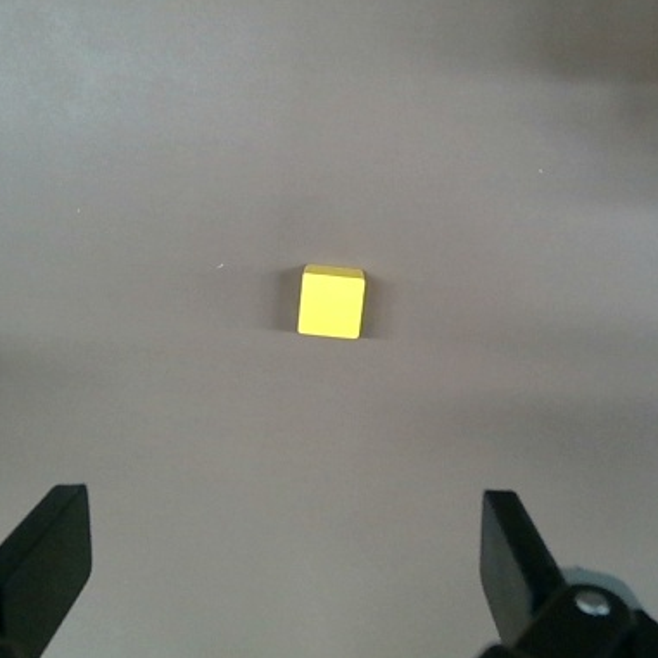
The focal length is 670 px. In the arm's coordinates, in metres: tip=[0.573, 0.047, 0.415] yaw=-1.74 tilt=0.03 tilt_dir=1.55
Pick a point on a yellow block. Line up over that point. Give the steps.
Yellow block: pixel (334, 291)
Going straight down, the gripper lands at: (329, 282)
Offset right in the picture: about 0.003 m
Offset up in the picture: about -0.007 m
Picture right, in the arm's axes = (cos(yaw), sin(yaw)) = (cos(-1.74), sin(-1.74)) = (-0.168, -0.986)
Picture up, in the arm's axes = (-sin(yaw), cos(yaw)) = (0.986, -0.168)
Move = offset right * picture right + offset up * picture up = 0.003 * (-0.168, -0.986) + (-0.007) * (0.986, -0.168) = (-0.007, -0.002) m
Target = tip + move = (0.573, 0.047) + (-0.007, -0.002) = (0.566, 0.045) m
Distance to move = sqrt((-0.007)^2 + (-0.002)^2) = 0.007 m
Lined up before the move (within 0.02 m)? 0.007 < 0.02, so yes
